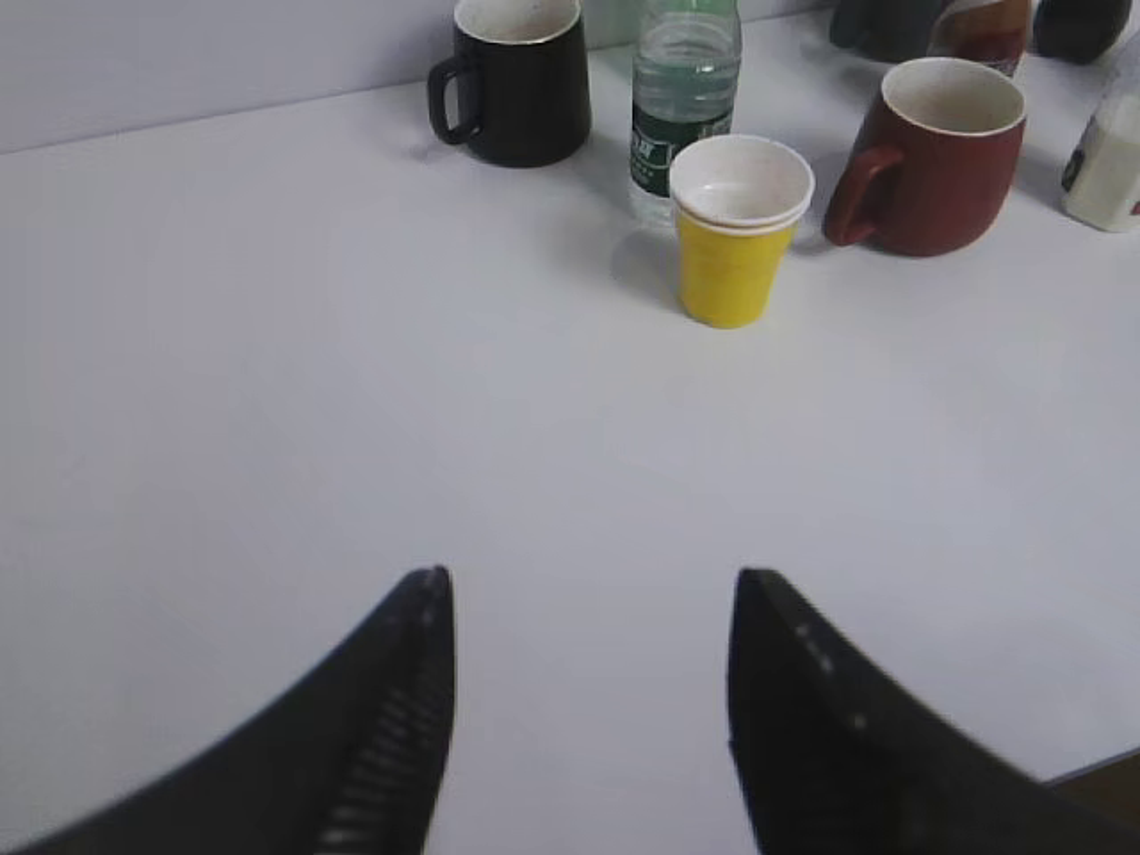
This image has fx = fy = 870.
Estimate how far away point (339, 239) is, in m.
0.540
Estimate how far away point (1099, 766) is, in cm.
32.6
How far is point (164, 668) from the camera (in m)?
0.359
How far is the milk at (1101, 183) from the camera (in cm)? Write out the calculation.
Physical size ≈ 7.1 cm
Edge pixels: (1101, 107), (1101, 228)
Size in pixels = 228 - 107 = 121 px
Distance = focal length · physical size / size in pixels = 870 · 7.1 / 121 = 51.0 cm
